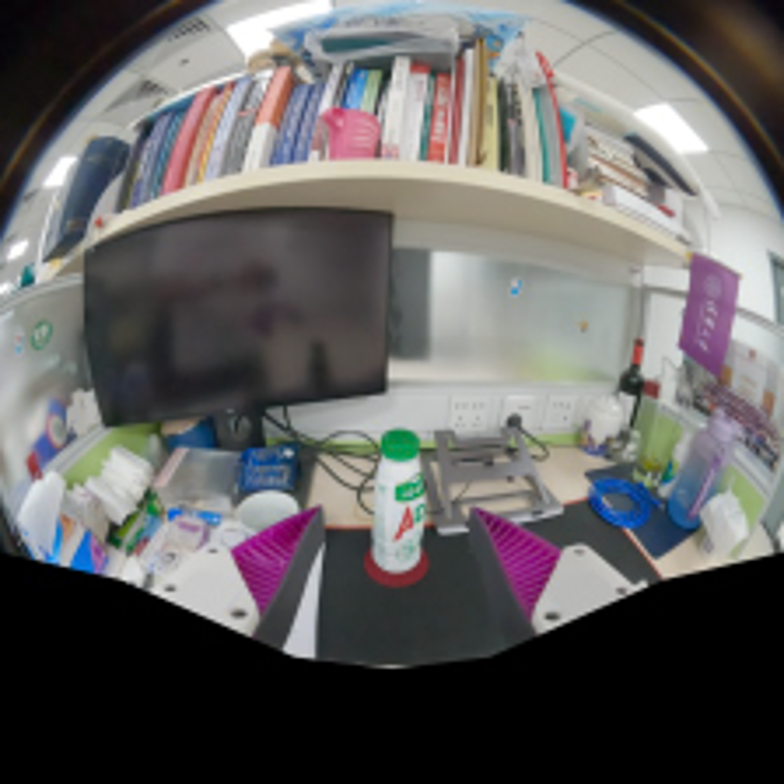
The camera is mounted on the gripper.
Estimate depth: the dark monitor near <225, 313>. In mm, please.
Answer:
399
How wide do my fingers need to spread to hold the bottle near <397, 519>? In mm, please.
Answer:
49
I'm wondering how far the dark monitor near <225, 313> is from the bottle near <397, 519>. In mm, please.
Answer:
372
